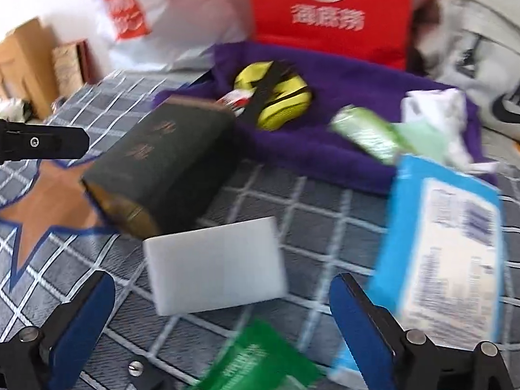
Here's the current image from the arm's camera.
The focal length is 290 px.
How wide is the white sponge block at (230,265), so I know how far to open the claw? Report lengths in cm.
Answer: 4.9 cm wide.
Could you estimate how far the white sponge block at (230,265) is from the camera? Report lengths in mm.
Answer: The camera is 169 mm from the white sponge block at (230,265).
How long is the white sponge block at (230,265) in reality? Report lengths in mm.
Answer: It's about 82 mm long.
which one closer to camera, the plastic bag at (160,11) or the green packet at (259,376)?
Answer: It's the green packet.
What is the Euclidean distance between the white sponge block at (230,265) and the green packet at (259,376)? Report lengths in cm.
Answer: Just about 7.0 cm.
